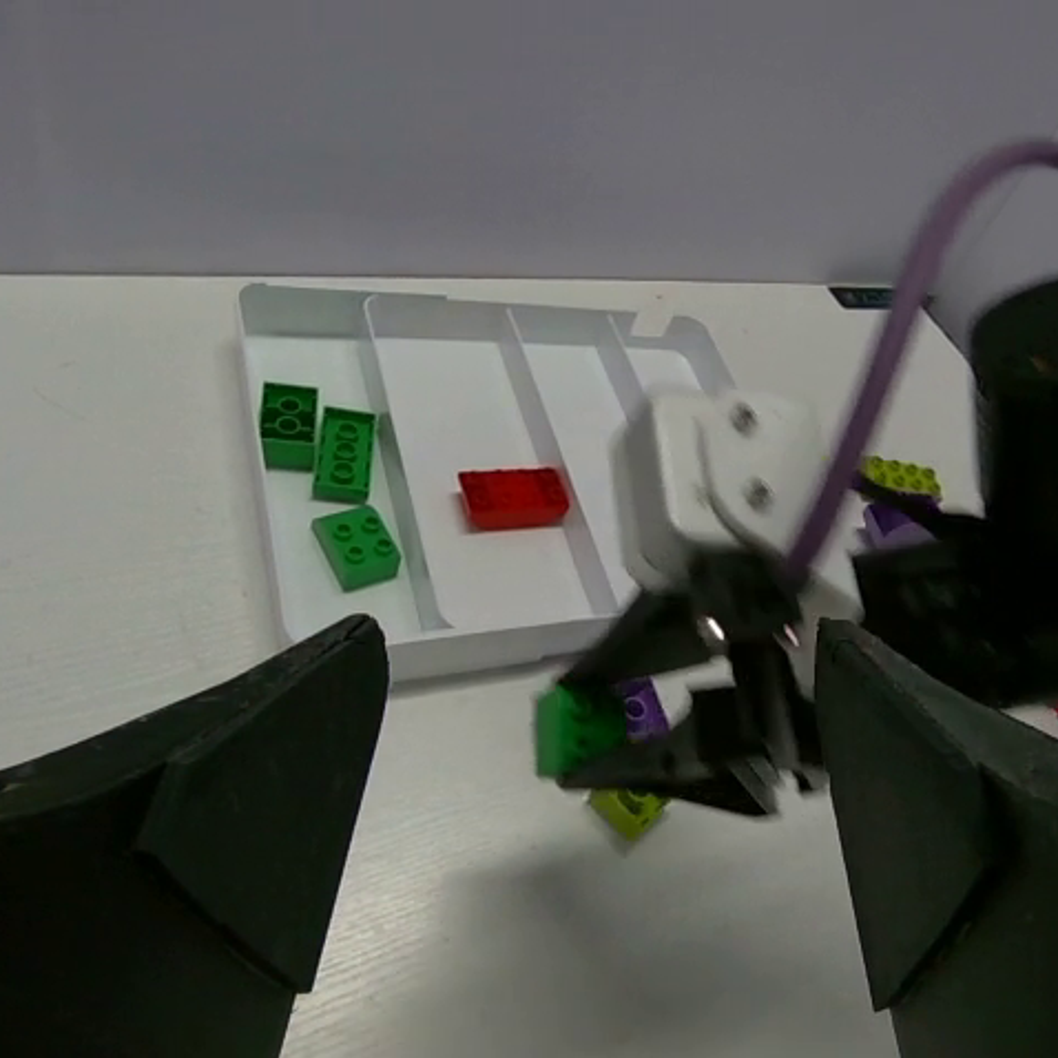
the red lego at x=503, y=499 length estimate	65 millimeters
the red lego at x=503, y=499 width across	36 millimeters
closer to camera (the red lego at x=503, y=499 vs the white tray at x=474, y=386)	the red lego
